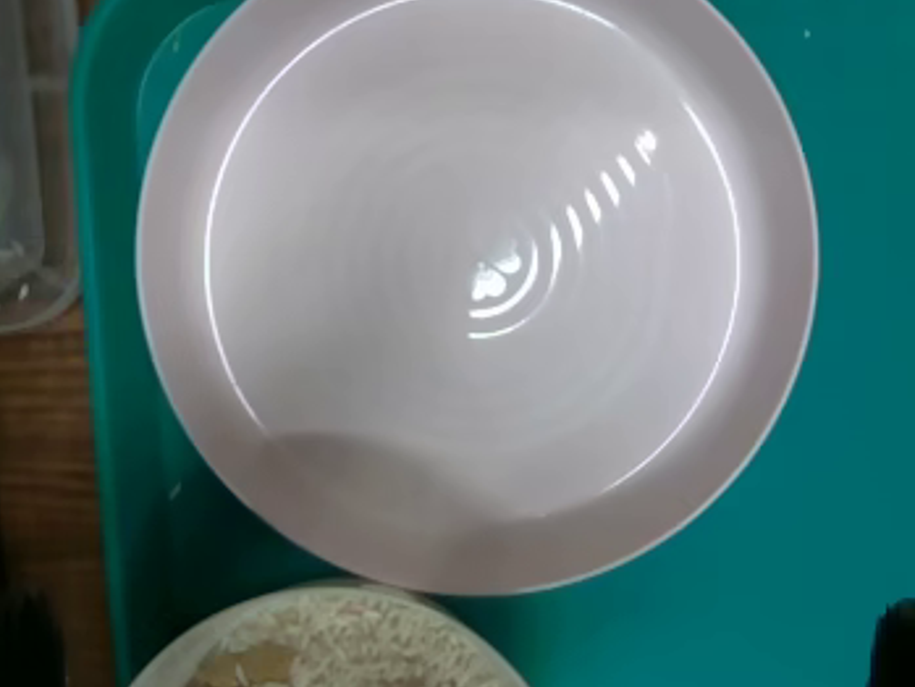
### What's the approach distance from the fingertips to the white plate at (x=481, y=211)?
16.9 cm

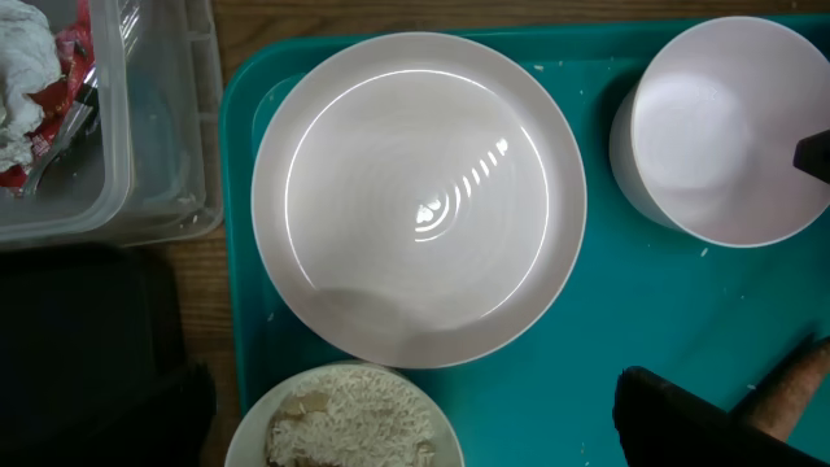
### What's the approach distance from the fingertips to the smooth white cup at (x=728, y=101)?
19.4 cm

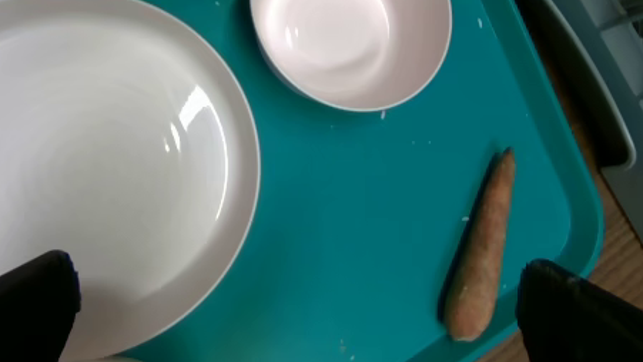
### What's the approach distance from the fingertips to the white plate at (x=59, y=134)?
14.5 cm

